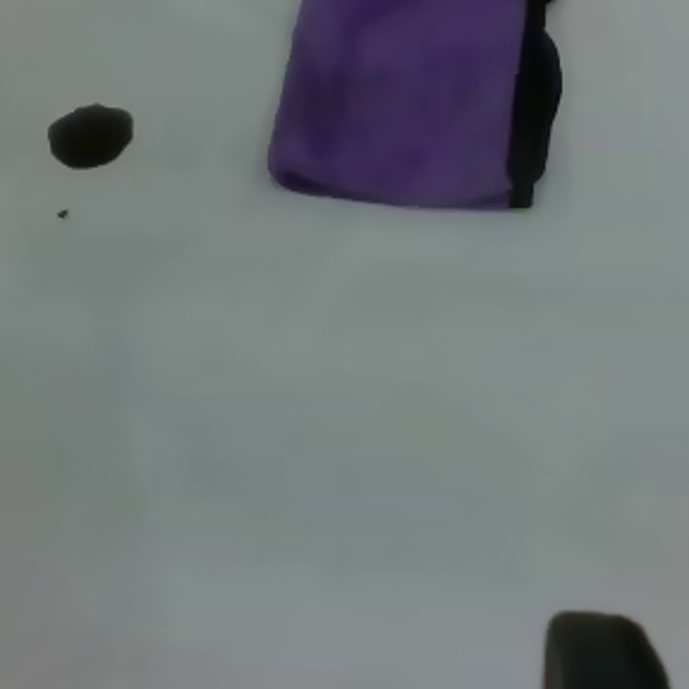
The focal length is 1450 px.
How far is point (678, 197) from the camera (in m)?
0.570
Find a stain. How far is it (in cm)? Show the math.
Location: (89, 137)
Opposite edges: (49, 137), (132, 137)
Size in the image = 132 - 49 = 83 px
Physical size ≈ 3.5 cm
Distance = focal length · physical size / size in the image = 1450 · 3.5 / 83 = 61.1 cm
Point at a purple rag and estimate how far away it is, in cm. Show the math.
Location: (424, 87)
Opposite edges: (293, 44), (560, 84)
Size in the image = √((560 - 293)² + (84 - 44)²) = 270 px
Physical size ≈ 11.3 cm
Distance = focal length · physical size / size in the image = 1450 · 11.3 / 270 = 60.7 cm
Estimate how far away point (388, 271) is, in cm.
56.2
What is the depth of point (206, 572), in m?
0.502
